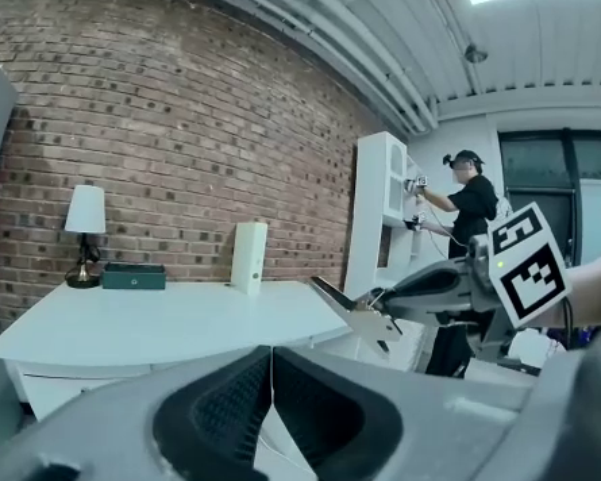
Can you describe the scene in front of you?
I'm in a room with a brick wall, where a white desk holds a lamp, a dark green box and an upright white object. To the right, another gripper with black-and-white markers reaches in, and a person in dark clothes and a cap stands by a tall white shelving unit. White pipes run along the ceiling.
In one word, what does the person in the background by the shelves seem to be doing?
Reaching
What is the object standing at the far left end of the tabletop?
It's a table lamp with a white shade and a dark base.
At what distance from the camera does the desk located at (162, 311) appear? [millimetres] A rough figure will do.
About 519 millimeters
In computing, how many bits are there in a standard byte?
Eight bits
